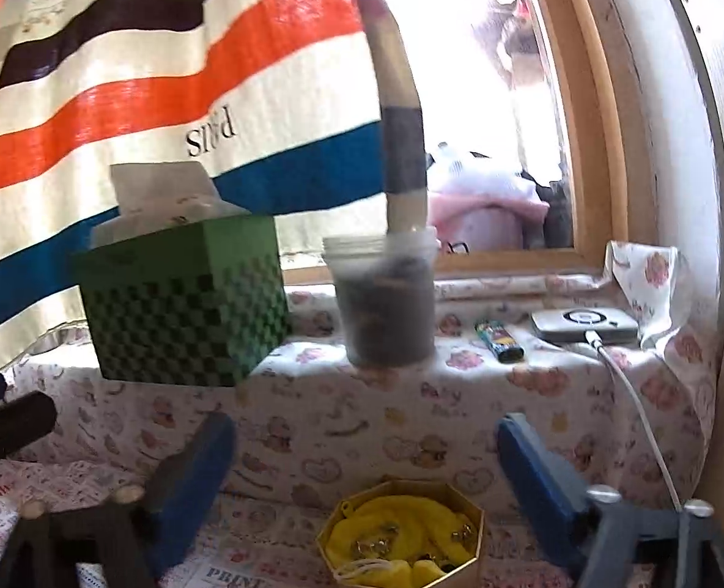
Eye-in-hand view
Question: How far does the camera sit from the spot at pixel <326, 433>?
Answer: 29.5 cm

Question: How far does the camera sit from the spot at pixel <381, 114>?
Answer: 24.3 cm

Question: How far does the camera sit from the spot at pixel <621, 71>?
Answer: 27.5 cm

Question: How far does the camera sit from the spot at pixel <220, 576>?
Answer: 22.3 cm

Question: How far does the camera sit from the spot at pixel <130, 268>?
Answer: 26.9 cm

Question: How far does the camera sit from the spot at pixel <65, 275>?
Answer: 31.8 cm

